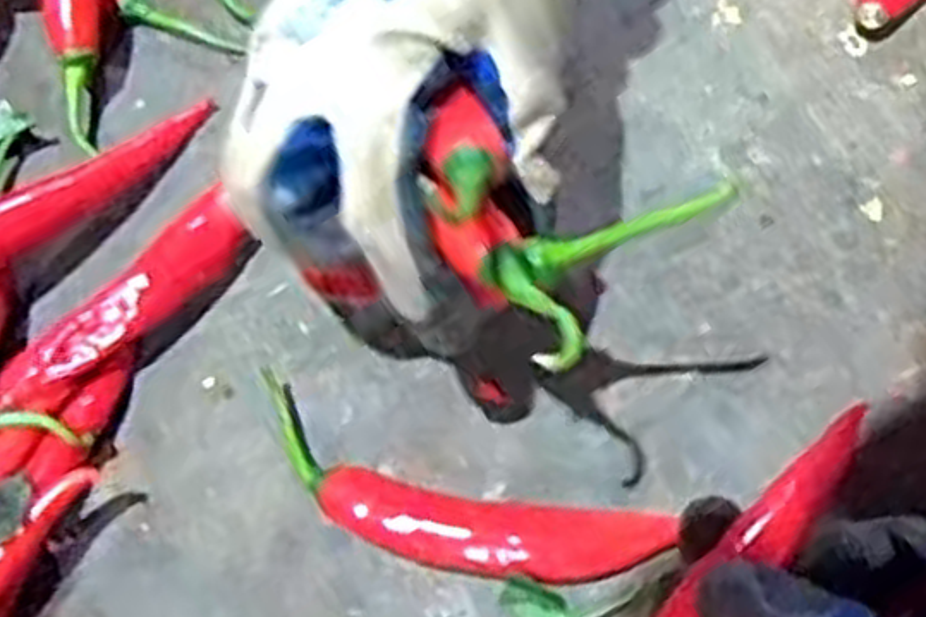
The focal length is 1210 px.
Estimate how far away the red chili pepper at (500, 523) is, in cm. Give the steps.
Edge pixels: (271, 401), (679, 539)
Real span ≈ 13.3 cm
Span in the image = √((679 - 271)² + (539 - 401)²) = 431 px
Depth = focal length × real span / span in the image = 1210 × 13.3 / 431 = 37.3 cm
